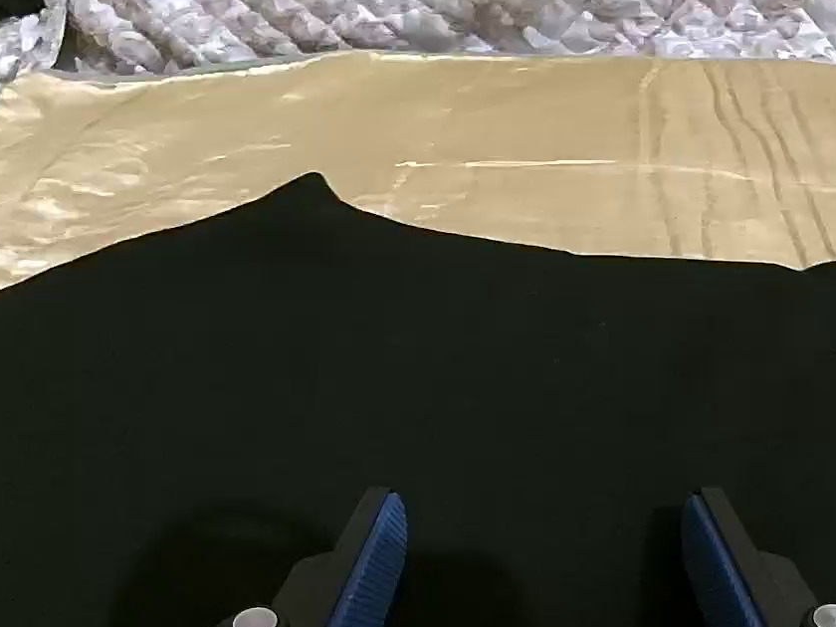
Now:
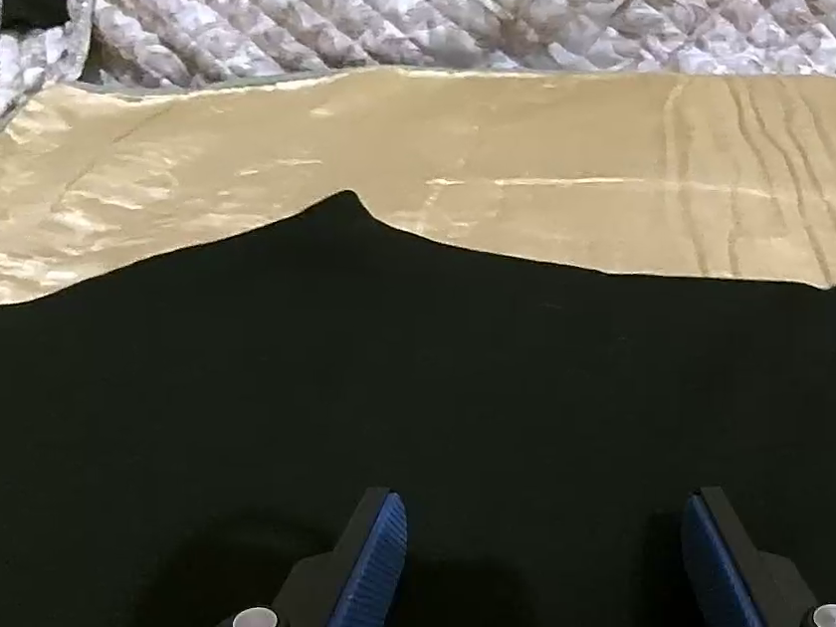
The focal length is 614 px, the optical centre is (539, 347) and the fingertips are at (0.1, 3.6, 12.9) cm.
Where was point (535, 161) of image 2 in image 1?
[507, 144]
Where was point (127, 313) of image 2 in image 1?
[102, 302]
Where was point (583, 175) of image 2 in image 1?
[555, 158]
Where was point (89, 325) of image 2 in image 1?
[63, 315]
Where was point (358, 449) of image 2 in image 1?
[341, 441]
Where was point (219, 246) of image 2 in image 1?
[186, 231]
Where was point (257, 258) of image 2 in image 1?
[226, 243]
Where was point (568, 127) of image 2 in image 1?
[542, 111]
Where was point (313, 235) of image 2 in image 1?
[280, 219]
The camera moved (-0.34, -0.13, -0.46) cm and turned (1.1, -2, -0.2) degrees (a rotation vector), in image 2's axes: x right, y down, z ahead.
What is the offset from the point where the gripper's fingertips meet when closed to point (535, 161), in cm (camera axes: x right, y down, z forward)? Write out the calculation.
Match in image 1: (507, 144)
Lens distortion: small
With the camera's turn undone = (507, 144) rotated by (-1.1, 2, 0.2) degrees = (529, 157)
Parallax in x = 529 − 535 = -6 px, too small to triangulate
Estimated depth ≈ 29.9 cm
Right of the camera ≈ -0.2 cm
Down from the camera ≈ -9.3 cm
From the fingertips = (right, down, depth) − fingertips = (-0.2, -9.3, 29.9) − (0.1, 3.6, 12.9) = (-0.3, -12.9, 17.0) cm
Between the fingers? no
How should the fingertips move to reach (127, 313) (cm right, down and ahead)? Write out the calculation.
Match in image 1: (102, 302)
Lens distortion: too large to triangulate
Estimated depth ≈ 20.5 cm
Right of the camera ≈ -16.4 cm
Down from the camera ≈ -1.3 cm
From the fingertips = (right, down, depth) − fingertips = (-16.4, -1.3, 20.5) − (0.1, 3.6, 12.9) = (-16.5, -4.9, 7.6) cm
Between the fingers? no
